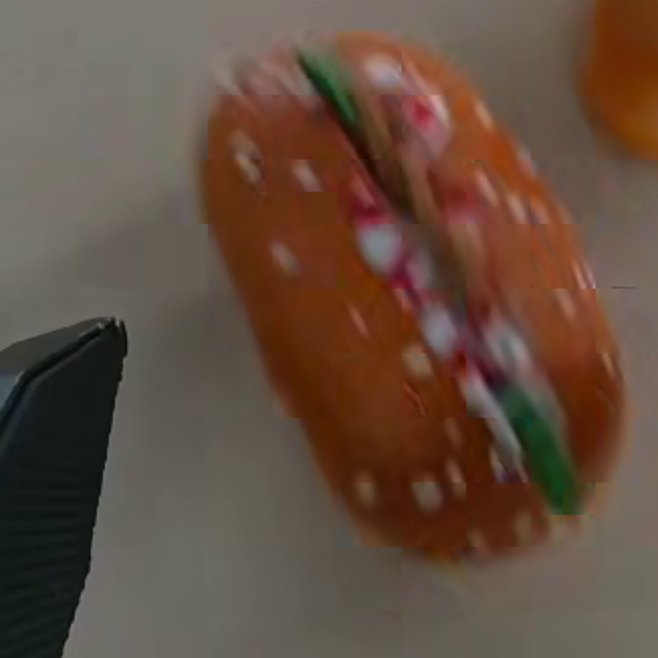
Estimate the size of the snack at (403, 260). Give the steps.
Real span ≈ 7.3 cm
Edges: (313, 40), (520, 547)
Apparent span = √((520 - 313)² + (547 - 40)²) = 548 px
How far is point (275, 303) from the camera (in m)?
0.10
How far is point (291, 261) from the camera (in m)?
0.10
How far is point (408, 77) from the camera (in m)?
0.10
